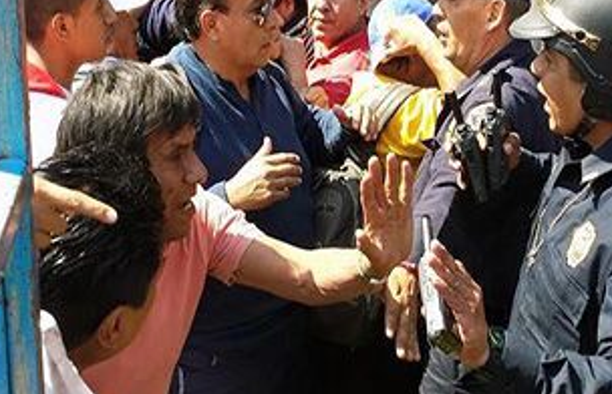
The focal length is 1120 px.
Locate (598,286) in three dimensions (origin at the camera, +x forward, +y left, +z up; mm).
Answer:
(2108, -560, -172)

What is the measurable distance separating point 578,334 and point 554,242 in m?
0.20

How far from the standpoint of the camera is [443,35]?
10.6 ft

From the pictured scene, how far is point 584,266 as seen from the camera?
2.13m

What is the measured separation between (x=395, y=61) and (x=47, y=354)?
2.26 metres

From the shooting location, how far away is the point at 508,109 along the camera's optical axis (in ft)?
9.55

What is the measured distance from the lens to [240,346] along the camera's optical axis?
2.73 meters

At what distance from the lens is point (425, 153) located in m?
3.07

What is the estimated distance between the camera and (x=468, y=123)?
2674 mm

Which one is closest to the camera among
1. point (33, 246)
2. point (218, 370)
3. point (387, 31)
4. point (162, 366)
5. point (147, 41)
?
point (33, 246)

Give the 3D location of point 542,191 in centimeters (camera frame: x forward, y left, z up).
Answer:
(265, -57, 1)

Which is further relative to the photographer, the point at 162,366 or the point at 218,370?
the point at 218,370

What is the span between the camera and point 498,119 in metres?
2.63

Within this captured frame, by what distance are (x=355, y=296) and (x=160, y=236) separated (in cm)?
75

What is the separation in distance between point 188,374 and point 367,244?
0.61 metres

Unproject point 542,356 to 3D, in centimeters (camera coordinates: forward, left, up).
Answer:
(203, -43, -29)

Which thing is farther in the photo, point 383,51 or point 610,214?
point 383,51

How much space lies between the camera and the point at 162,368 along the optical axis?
6.85 ft

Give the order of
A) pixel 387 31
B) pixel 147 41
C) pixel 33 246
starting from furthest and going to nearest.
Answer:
pixel 147 41 > pixel 387 31 > pixel 33 246

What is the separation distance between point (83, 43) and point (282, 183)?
2.62 ft

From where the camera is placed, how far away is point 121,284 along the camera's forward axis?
1.80 meters

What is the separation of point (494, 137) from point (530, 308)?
477 millimetres

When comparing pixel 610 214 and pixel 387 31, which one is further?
pixel 387 31
